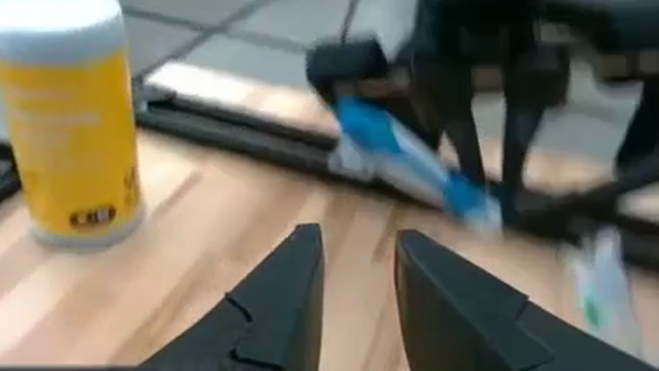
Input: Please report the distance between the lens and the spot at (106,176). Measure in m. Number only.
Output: 0.490
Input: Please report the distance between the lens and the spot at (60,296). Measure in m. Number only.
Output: 0.475
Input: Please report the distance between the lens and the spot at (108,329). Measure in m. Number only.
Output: 0.453
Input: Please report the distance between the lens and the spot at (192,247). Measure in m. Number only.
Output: 0.546
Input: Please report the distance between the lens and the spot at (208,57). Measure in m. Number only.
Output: 2.831
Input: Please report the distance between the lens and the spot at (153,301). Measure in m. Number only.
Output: 0.486
